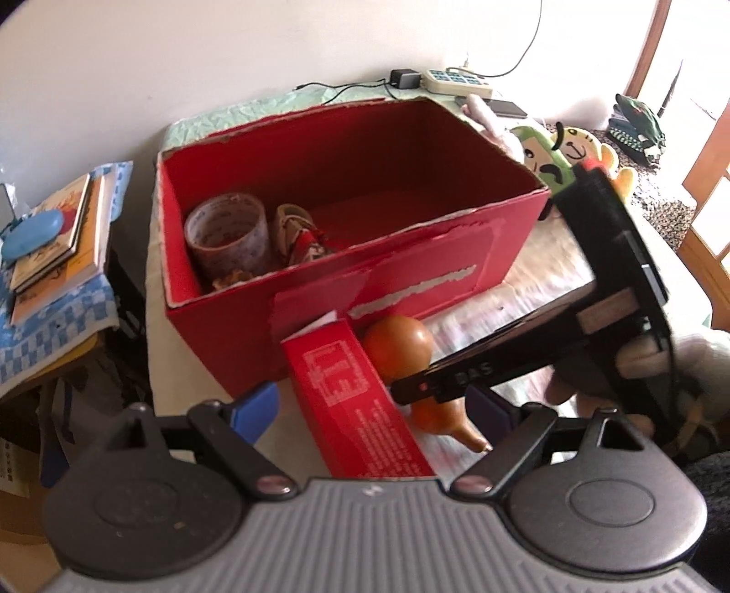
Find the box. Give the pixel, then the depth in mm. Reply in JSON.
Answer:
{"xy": [411, 283], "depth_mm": 251}

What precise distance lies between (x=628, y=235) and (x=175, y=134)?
27.56 inches

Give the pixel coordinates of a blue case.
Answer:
(32, 233)

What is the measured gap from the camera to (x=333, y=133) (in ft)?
1.057

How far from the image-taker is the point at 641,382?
12.3 cm

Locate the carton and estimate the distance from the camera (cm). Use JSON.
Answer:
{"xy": [361, 402], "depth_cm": 18.9}

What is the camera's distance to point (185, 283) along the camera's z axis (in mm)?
214

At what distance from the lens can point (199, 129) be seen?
518 mm

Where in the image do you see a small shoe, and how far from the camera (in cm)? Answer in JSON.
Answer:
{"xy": [301, 237], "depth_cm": 30.2}

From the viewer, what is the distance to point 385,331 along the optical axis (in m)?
0.249

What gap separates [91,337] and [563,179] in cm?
59.7

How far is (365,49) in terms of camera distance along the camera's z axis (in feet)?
1.978

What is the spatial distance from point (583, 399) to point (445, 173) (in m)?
0.291

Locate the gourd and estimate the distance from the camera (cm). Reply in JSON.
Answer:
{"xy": [397, 347], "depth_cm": 24.4}

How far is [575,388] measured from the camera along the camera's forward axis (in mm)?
168

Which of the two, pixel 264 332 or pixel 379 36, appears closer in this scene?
pixel 264 332

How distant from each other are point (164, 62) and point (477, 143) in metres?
0.608

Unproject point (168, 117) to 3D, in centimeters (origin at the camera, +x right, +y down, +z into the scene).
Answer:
(-43.1, -38.3, 52.7)

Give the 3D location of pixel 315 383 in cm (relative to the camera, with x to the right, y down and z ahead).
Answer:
(-3.6, 4.7, 19.2)

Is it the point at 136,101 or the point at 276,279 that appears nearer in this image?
the point at 276,279

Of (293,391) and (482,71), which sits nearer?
(293,391)

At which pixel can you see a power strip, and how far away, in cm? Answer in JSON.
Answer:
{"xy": [456, 80], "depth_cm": 65.6}

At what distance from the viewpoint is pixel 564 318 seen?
0.135m
